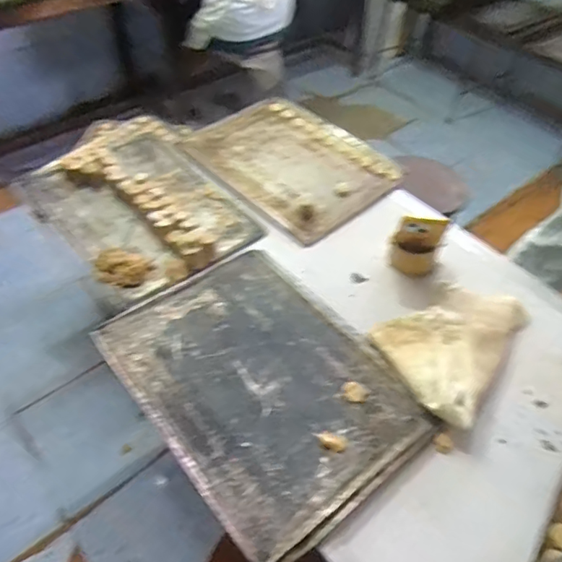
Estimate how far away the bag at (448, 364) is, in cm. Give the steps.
Endpoints: (511, 297), (445, 422)
Real span ≈ 22.8 cm
Span in the image = √((511 − 445)² + (422 − 297)²) = 141 px
Focal length ≈ 520 px
Distance = focal length × real span / span in the image = 520 × 22.8 / 141 = 84.1 cm
